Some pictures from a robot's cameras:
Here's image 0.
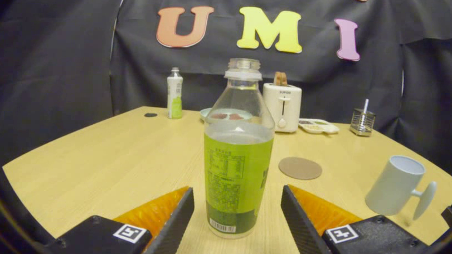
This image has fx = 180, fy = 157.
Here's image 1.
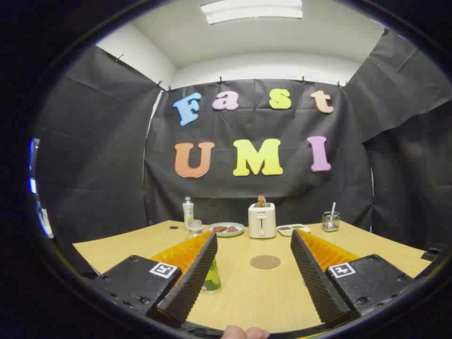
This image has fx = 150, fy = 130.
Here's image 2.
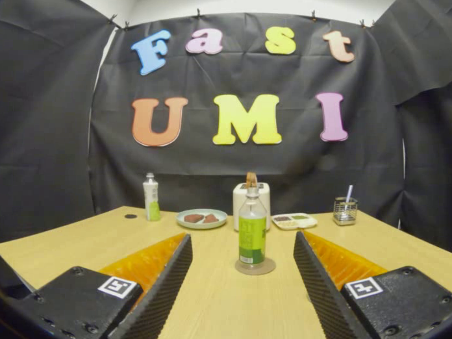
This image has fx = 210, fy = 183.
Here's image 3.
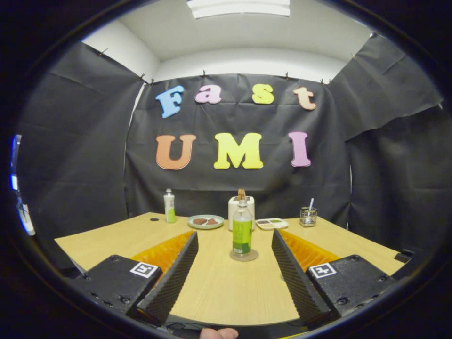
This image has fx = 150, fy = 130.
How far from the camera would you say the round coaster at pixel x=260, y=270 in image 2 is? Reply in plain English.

Looking through the camera, the round coaster at pixel x=260, y=270 in image 2 is about 0.408 m away.

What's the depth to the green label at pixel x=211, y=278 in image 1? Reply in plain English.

The green label at pixel x=211, y=278 in image 1 has a depth from the camera of 0.226 m.

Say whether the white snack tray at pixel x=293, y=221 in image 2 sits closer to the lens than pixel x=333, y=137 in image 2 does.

Yep

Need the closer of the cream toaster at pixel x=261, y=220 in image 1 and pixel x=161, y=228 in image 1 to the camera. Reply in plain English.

When the cream toaster at pixel x=261, y=220 in image 1 and pixel x=161, y=228 in image 1 are compared by distance to the camera, the closer is the cream toaster at pixel x=261, y=220 in image 1.

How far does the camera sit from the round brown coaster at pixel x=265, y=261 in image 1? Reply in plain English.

Along the camera's viewing axis, the round brown coaster at pixel x=265, y=261 in image 1 is 0.374 m out.

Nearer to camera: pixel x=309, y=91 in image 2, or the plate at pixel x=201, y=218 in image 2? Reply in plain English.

Between pixel x=309, y=91 in image 2 and the plate at pixel x=201, y=218 in image 2, the one closer to the camera is the plate at pixel x=201, y=218 in image 2.

